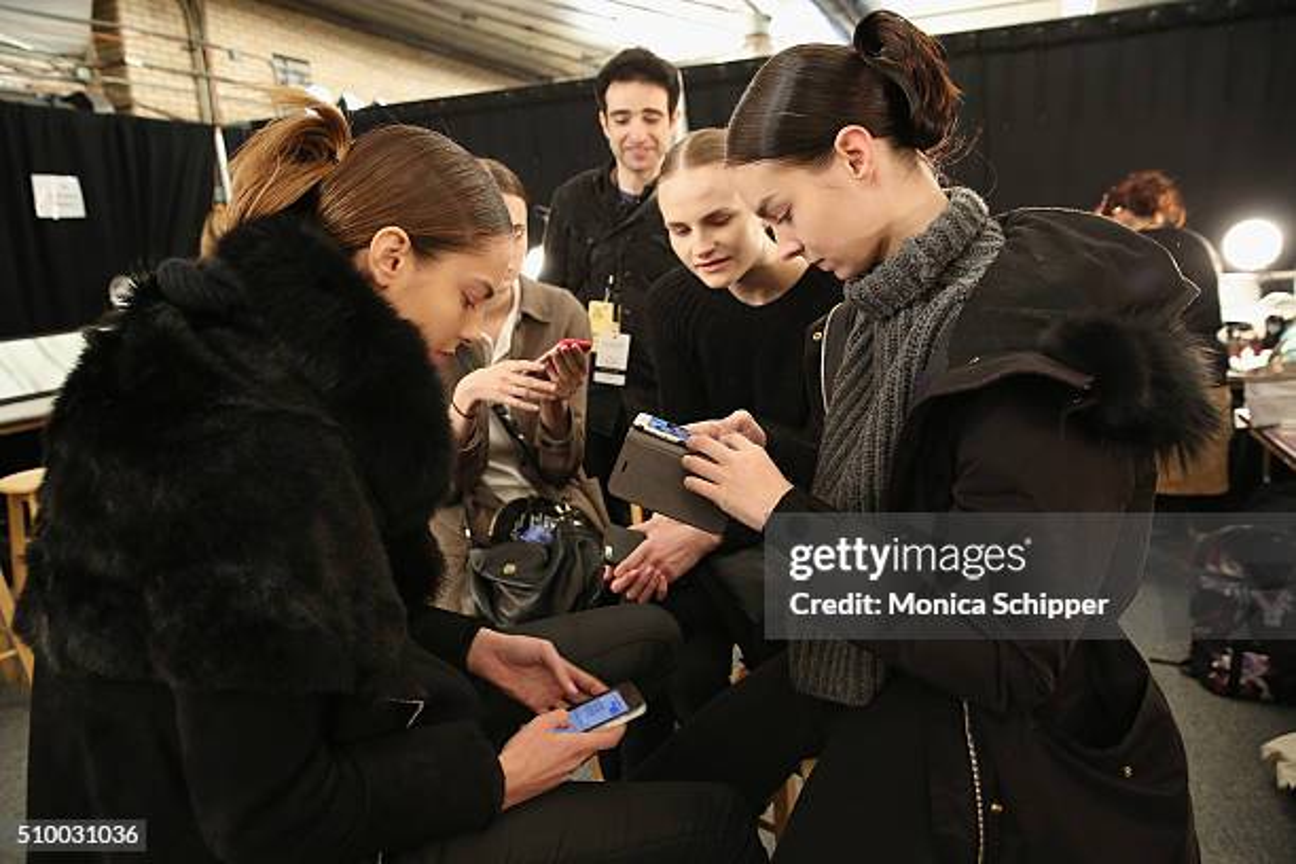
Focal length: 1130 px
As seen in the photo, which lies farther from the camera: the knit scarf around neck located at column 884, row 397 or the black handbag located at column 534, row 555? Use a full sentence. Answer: Seen from the camera, of the knit scarf around neck located at column 884, row 397 and the black handbag located at column 534, row 555 the further one is the black handbag.
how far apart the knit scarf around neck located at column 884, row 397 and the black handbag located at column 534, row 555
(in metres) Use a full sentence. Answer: Measured point to point, the knit scarf around neck located at column 884, row 397 and the black handbag located at column 534, row 555 are 0.77 m apart.
